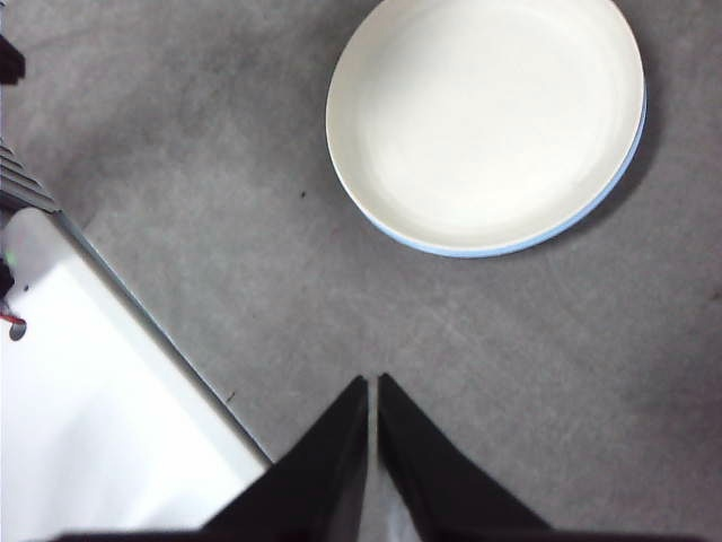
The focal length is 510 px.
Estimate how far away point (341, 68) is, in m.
0.365
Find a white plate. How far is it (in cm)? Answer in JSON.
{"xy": [489, 112], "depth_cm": 35.3}
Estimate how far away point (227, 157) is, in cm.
42.5
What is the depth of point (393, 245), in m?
0.358
